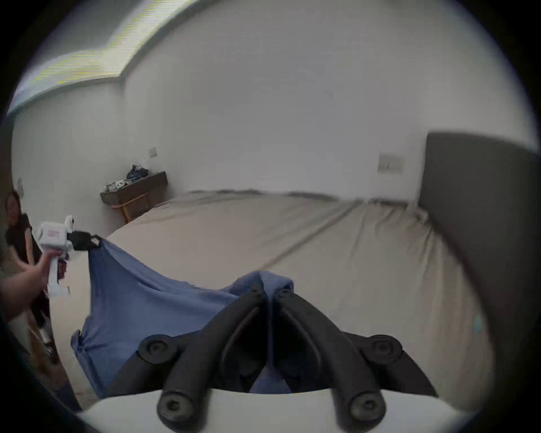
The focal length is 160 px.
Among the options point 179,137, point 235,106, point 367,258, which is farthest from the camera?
point 179,137

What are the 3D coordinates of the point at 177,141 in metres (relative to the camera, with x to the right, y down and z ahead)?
(-0.870, -0.705, 1.236)

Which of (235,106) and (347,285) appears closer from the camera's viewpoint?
(347,285)

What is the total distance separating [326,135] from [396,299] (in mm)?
900

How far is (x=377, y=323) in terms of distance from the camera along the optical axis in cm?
27.5

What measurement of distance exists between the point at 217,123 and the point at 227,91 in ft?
0.85

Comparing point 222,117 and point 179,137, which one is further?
point 179,137

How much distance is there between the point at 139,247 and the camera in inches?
24.42

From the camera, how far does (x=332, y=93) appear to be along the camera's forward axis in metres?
0.71

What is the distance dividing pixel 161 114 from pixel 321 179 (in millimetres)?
1645

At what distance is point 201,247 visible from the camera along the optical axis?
0.62m

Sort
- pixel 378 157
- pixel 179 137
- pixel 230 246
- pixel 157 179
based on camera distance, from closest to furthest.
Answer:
pixel 230 246 < pixel 378 157 < pixel 179 137 < pixel 157 179

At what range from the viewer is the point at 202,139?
114.8 centimetres

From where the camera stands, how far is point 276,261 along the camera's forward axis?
522 millimetres

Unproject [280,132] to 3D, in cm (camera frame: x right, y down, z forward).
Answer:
(6.5, -54.4, 93.6)

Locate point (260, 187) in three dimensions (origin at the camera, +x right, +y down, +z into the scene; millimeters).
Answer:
(-73, -219, 1171)

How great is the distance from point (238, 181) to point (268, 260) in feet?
2.74

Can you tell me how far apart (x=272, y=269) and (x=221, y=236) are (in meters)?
0.30

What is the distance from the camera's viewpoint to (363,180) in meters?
0.89

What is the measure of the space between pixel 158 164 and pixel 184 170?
456 millimetres

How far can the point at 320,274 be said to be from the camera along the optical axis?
1.482 feet

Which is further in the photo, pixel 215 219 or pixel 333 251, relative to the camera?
pixel 215 219

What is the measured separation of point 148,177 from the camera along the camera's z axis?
1.28 metres
